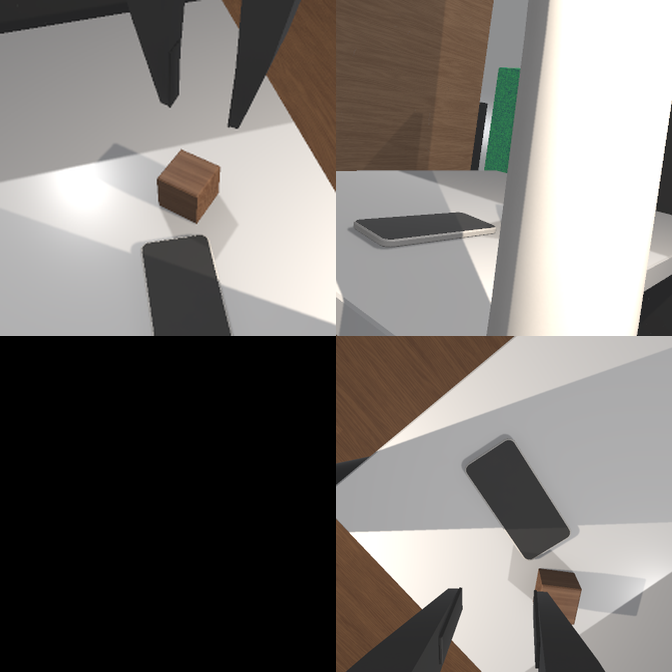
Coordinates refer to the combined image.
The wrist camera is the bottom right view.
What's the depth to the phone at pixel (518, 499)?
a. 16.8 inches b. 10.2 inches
a. 16.8 inches
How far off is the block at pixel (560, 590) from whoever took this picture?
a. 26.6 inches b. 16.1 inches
b. 16.1 inches
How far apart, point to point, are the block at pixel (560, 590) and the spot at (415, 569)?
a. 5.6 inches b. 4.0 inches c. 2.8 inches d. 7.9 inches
d. 7.9 inches
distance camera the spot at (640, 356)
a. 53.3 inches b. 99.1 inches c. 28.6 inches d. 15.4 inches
d. 15.4 inches
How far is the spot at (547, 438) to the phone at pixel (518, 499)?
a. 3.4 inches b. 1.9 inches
a. 3.4 inches
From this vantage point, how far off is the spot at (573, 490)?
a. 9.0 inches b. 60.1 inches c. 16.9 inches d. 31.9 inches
c. 16.9 inches
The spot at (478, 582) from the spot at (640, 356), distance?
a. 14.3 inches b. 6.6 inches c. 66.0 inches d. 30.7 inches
a. 14.3 inches
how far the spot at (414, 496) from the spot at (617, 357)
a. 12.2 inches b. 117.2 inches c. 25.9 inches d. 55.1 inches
a. 12.2 inches
